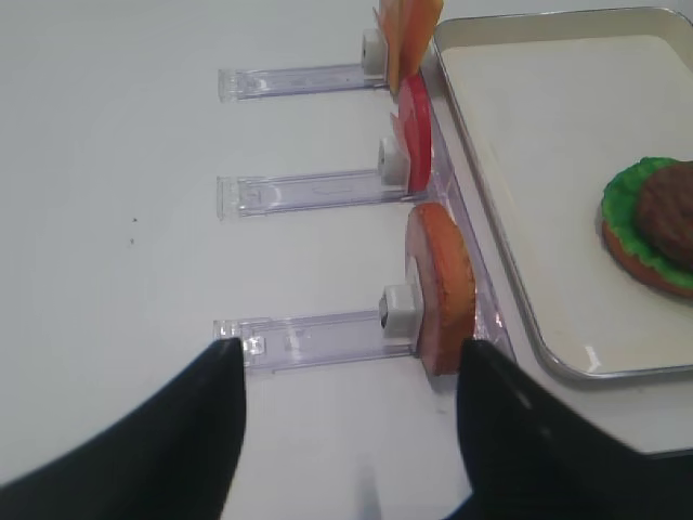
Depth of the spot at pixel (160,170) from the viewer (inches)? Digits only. 16.9
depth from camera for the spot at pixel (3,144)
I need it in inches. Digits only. 17.6
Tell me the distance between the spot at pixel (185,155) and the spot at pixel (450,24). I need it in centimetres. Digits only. 28.2
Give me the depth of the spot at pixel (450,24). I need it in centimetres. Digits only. 51.6
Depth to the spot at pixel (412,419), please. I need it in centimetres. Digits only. 31.3
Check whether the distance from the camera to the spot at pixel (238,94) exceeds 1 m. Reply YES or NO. NO
